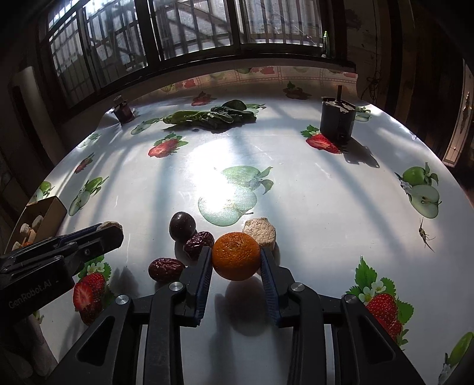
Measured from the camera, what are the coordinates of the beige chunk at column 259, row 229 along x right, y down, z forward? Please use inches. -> (0.8, 0.8, 5.5)
